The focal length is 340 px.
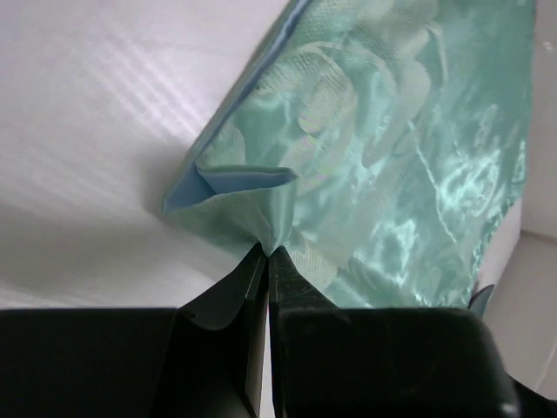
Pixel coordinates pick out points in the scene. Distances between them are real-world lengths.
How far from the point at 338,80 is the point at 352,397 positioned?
168mm

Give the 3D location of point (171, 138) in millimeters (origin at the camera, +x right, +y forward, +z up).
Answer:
(-41, 128, 28)

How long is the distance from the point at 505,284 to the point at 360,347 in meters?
0.996

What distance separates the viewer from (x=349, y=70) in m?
0.175

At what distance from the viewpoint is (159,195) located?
0.132 meters

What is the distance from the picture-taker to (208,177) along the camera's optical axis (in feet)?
0.455

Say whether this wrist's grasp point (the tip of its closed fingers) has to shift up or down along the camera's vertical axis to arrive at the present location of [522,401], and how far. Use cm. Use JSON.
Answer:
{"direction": "down", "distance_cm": 22.3}

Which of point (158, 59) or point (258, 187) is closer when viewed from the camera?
point (158, 59)

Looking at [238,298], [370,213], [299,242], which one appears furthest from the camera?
[370,213]

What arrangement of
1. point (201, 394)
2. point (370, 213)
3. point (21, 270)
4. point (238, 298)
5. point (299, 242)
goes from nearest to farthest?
point (201, 394) < point (238, 298) < point (21, 270) < point (299, 242) < point (370, 213)

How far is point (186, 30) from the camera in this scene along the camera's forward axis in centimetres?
12.0

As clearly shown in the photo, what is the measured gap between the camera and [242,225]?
0.148 m

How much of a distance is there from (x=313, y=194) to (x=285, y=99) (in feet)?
0.179

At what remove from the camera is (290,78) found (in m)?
0.156

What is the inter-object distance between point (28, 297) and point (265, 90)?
119 millimetres

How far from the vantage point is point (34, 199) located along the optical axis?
0.340ft

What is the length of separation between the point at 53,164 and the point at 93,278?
43 millimetres

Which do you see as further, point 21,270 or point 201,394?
point 21,270

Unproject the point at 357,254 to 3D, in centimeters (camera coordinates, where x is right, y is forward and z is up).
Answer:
(5.4, 23.9, -2.9)

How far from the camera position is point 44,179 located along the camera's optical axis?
10.4 cm

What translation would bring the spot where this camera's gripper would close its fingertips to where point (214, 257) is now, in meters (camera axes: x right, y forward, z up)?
(-0.024, 0.006, -0.004)

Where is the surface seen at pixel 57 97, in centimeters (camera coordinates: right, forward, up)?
(-6.6, 10.0, 3.5)

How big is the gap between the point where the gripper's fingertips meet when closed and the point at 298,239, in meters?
0.044

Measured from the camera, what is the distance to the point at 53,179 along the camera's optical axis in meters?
0.106

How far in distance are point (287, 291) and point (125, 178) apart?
0.073 metres

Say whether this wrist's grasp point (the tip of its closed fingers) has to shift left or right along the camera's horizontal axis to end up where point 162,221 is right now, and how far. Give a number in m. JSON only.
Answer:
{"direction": "left", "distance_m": 0.040}

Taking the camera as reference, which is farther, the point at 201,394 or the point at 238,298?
the point at 238,298
